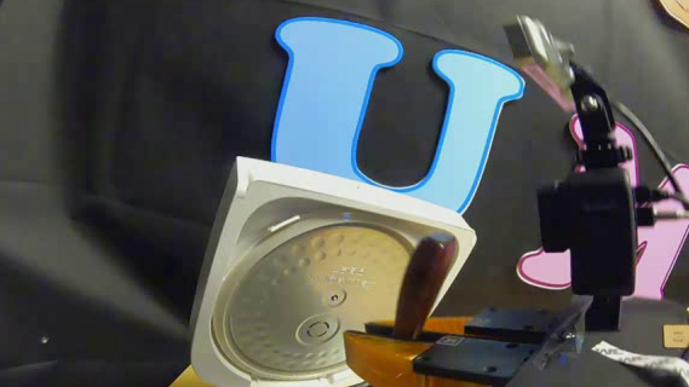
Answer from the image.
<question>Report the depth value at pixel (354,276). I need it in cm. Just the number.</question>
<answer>32.9</answer>
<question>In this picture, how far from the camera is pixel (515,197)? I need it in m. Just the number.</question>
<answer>0.521</answer>
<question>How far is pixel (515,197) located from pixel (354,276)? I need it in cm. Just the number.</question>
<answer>31.5</answer>
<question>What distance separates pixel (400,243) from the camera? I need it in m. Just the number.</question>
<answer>0.331</answer>
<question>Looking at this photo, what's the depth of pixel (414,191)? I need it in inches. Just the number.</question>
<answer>20.3</answer>
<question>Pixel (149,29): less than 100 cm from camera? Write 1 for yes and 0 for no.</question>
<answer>1</answer>
